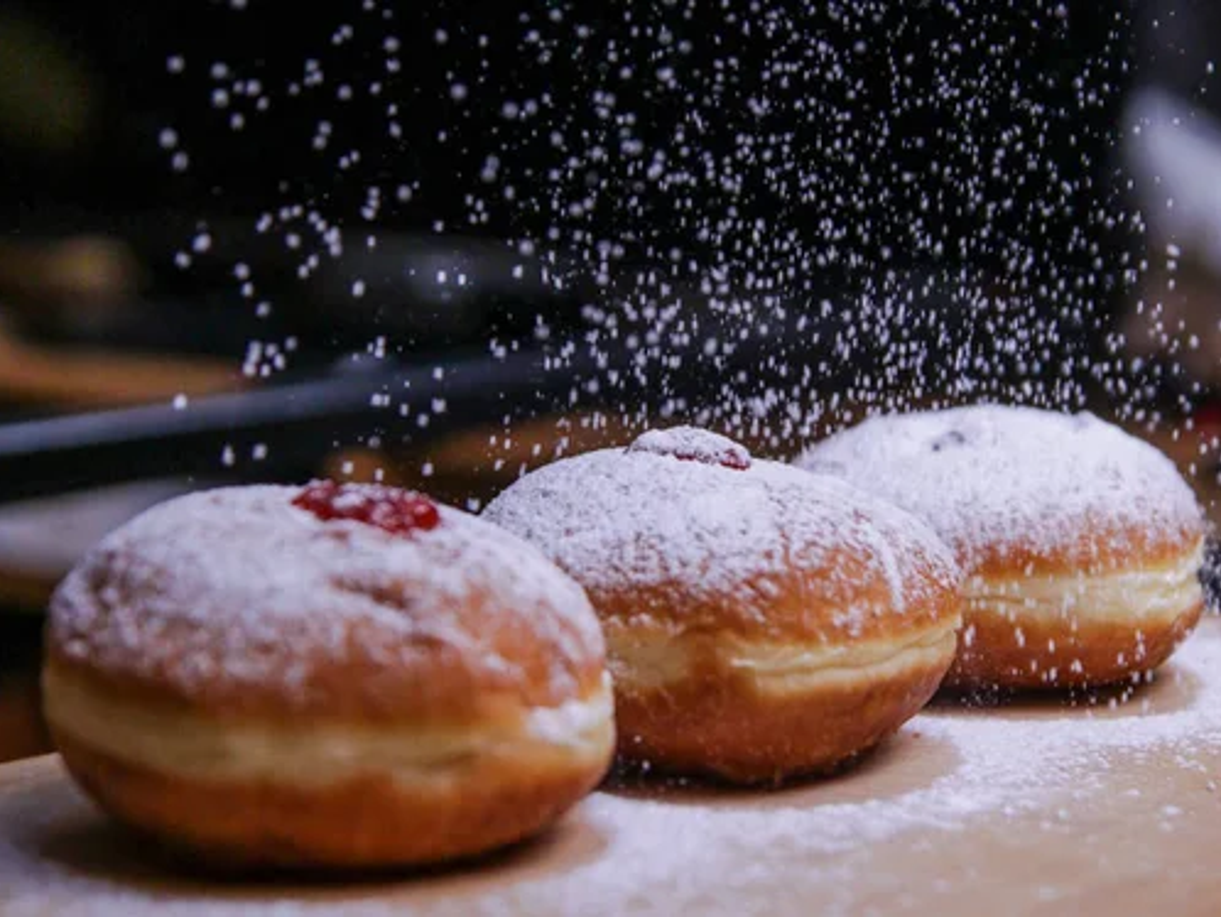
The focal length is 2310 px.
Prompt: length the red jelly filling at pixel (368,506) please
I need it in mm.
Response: 23 mm

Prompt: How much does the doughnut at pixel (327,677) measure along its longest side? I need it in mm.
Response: 83 mm

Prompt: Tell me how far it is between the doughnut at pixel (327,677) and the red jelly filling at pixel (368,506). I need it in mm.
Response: 40 mm

